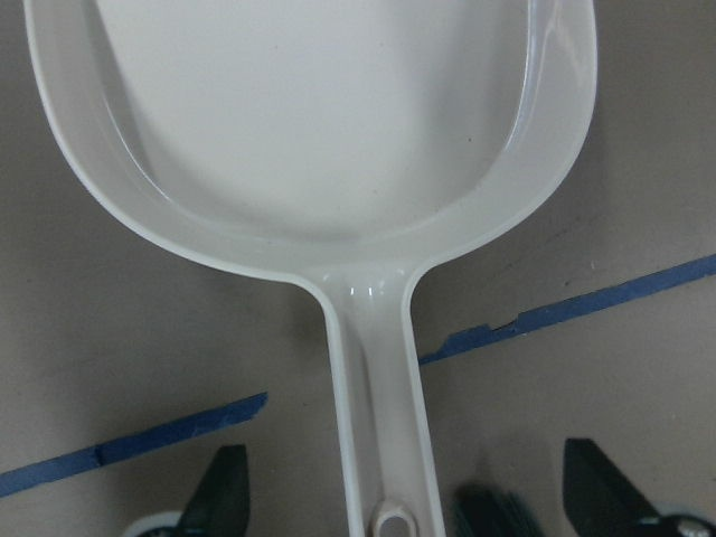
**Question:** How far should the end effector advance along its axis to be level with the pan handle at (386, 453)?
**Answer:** 1.2 cm along the approach axis.

